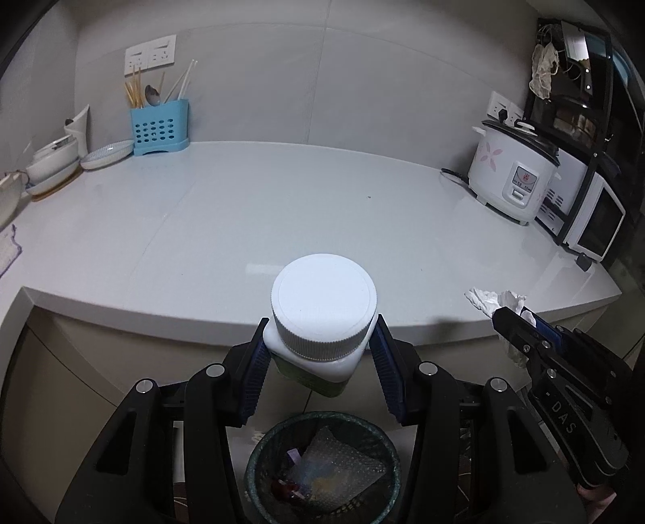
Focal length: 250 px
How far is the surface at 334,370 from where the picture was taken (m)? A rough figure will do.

Somewhere near 0.09 metres.

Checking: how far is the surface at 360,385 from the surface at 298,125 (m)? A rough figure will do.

About 0.59 metres, straight-line.

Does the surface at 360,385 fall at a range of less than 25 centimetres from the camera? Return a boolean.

false

